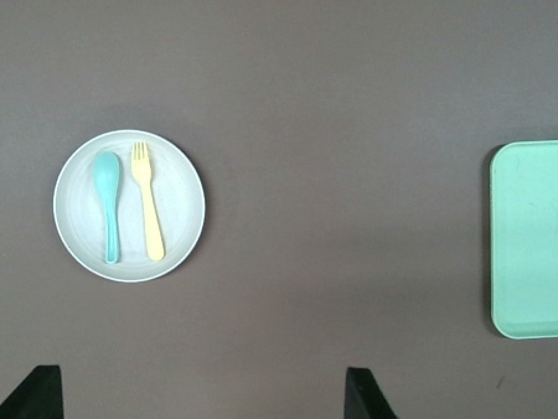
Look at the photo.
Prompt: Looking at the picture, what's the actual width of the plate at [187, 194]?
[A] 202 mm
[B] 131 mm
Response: A

